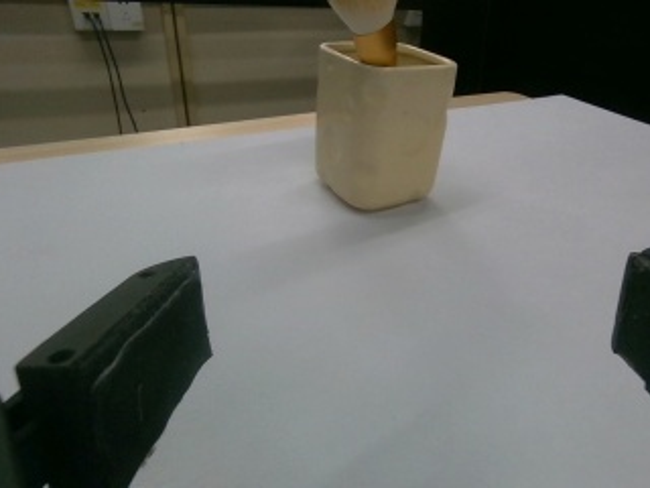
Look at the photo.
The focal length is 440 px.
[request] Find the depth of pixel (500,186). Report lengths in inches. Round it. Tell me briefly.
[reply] 15 in, roughly.
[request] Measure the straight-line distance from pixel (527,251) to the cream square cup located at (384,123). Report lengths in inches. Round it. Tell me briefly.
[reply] Around 5 in.
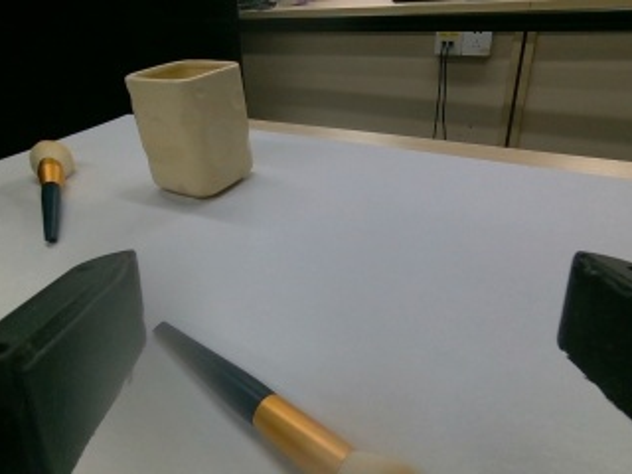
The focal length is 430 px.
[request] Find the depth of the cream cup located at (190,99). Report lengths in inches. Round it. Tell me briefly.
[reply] 14 in, roughly.
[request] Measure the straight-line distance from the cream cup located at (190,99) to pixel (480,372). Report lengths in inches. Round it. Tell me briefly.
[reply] Around 11 in.
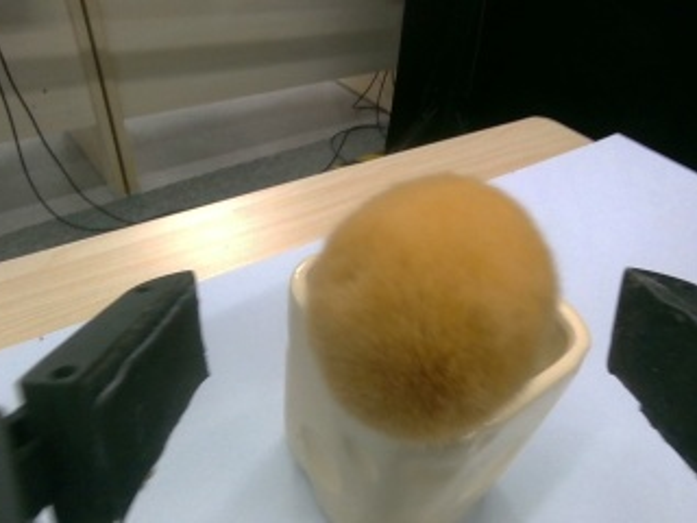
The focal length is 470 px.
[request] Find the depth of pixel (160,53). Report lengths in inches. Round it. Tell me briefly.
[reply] 48 in, roughly.
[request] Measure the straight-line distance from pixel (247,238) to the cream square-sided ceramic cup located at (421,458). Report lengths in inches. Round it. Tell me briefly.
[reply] Around 10 in.
